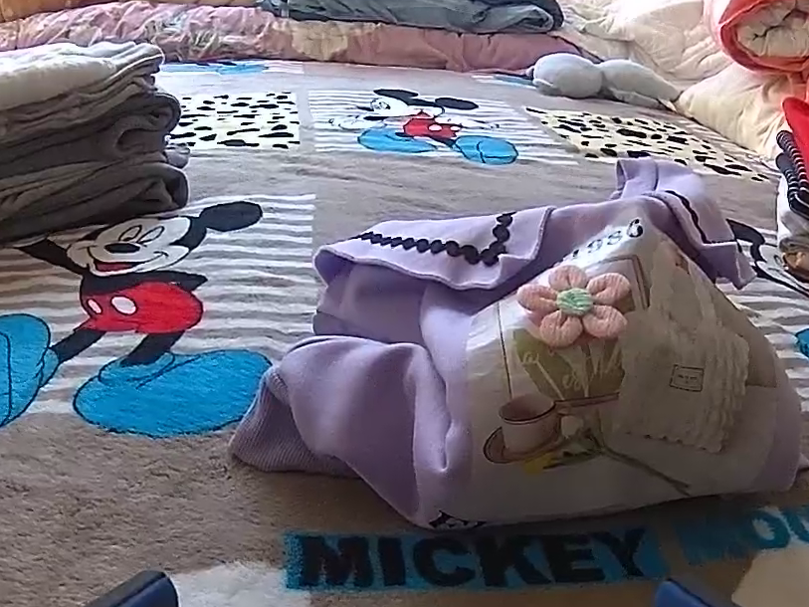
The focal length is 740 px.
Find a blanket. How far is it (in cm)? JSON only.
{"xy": [37, 486], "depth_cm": 31.4}
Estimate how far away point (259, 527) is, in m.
0.313
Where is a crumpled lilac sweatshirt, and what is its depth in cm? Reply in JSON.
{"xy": [514, 366], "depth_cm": 27.3}
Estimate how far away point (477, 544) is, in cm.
31.9
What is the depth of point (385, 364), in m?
0.319
